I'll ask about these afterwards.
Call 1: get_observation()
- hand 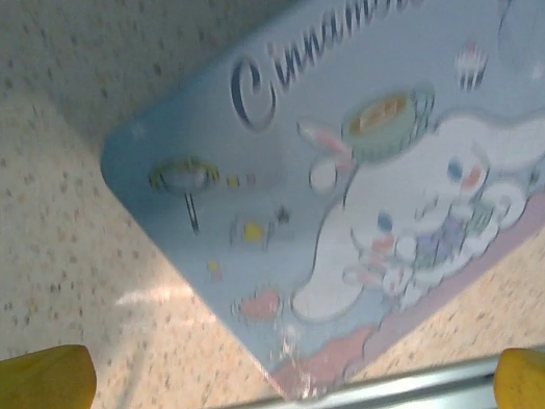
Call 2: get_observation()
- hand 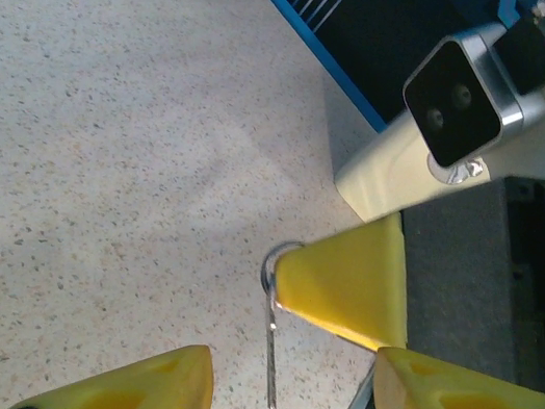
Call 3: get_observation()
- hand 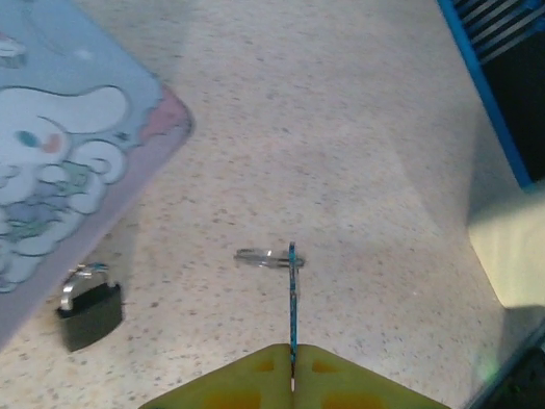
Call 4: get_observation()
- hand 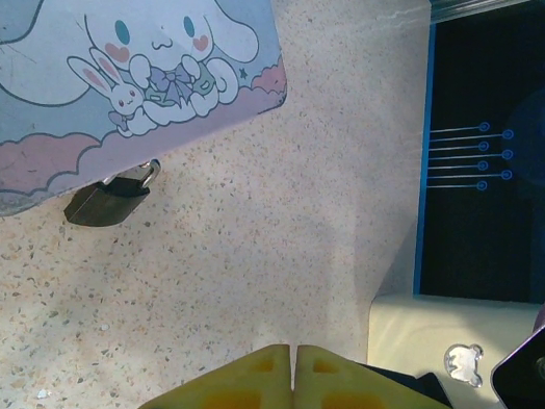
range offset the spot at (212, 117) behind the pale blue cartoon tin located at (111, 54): 4.0 cm
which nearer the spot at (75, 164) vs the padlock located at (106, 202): the spot at (75, 164)
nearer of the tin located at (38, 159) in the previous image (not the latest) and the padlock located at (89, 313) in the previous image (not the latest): the tin
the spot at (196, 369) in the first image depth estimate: 23.0 cm
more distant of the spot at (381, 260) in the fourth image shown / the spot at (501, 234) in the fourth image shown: the spot at (501, 234) in the fourth image shown
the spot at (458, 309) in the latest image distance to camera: 46.0 cm
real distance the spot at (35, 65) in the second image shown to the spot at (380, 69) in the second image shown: 48.1 cm
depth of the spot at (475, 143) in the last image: 72.4 cm
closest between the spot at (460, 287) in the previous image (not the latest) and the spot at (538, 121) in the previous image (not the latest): the spot at (460, 287) in the previous image (not the latest)
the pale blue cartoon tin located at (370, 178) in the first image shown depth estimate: 14.9 cm
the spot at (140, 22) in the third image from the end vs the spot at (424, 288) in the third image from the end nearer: the spot at (424, 288) in the third image from the end
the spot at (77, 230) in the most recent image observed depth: 21.1 cm
